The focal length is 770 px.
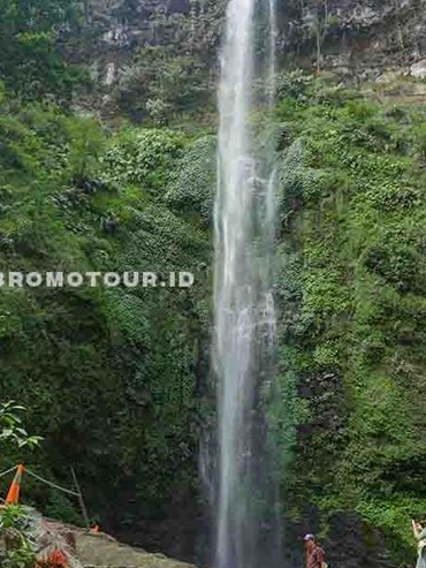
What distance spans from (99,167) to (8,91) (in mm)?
2662

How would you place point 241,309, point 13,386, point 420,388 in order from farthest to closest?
point 241,309, point 420,388, point 13,386

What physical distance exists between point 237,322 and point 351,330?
2.47 m

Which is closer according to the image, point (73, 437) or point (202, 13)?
point (73, 437)

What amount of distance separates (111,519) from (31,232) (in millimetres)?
4901

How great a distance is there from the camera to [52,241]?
13343 millimetres

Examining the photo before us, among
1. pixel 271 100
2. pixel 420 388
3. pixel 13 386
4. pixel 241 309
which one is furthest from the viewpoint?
pixel 271 100

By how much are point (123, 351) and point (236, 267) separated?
4.22 m

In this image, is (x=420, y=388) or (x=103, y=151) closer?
(x=420, y=388)

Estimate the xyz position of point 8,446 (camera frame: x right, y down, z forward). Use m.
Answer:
(-2.75, 2.19, 10.50)

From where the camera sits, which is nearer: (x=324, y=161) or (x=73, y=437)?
(x=73, y=437)

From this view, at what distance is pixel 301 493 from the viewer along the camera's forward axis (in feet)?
43.0

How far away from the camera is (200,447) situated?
546 inches

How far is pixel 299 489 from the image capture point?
1316cm

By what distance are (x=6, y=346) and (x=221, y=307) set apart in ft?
18.6

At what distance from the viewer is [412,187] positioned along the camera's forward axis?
16.5 m

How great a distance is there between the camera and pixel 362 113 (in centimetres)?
1908

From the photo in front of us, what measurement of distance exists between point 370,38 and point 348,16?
3.24ft

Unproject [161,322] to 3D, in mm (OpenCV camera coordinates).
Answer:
(-963, 714, 14568)

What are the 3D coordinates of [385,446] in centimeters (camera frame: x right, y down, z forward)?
(283, 266, 1264)

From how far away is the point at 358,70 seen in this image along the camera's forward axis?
22624 mm

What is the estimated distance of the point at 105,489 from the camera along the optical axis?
41.1 feet

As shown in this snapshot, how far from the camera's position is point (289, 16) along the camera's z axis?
23.7 m
